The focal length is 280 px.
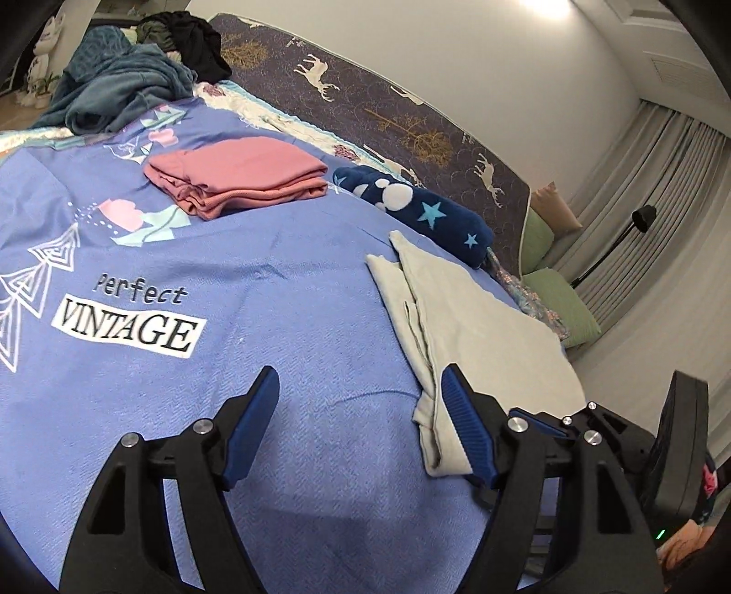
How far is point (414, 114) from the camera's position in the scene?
1.087m

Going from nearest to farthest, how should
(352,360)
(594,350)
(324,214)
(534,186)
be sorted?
1. (352,360)
2. (324,214)
3. (594,350)
4. (534,186)

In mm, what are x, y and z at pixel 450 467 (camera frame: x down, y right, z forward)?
(100, 51, 136)

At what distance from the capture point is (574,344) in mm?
1070

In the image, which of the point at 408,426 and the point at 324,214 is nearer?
the point at 408,426

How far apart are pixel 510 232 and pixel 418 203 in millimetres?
1045

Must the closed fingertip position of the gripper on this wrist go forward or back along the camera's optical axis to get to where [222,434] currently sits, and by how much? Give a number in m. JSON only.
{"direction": "back", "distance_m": 0.061}

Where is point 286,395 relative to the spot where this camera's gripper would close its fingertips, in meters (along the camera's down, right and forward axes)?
(0.019, -0.042, 0.014)

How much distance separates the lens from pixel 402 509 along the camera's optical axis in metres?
0.114

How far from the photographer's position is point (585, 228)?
4.486ft

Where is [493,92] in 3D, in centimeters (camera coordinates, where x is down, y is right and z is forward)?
(-110.1, 70.0, 108.9)

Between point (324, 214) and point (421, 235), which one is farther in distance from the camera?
point (421, 235)

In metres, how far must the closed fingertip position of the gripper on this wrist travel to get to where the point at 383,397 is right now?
0.047

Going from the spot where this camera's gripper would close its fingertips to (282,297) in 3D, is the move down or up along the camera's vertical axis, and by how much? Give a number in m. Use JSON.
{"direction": "up", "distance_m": 0.035}

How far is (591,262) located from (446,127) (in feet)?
3.879

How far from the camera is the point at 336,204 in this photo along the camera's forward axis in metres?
0.371

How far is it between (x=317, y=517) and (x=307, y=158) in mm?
419

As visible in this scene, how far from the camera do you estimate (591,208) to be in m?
1.335

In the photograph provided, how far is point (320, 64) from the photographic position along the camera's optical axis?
2.998ft

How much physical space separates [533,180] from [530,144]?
0.755ft

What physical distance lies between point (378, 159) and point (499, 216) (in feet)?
2.446

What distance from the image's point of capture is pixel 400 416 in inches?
6.35

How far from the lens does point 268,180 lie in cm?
33.0

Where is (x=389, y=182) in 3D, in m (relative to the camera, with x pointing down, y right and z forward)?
(-0.237, 0.055, 0.549)

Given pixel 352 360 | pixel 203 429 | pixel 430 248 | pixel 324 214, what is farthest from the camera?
pixel 430 248

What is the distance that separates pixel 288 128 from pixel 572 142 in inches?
68.29
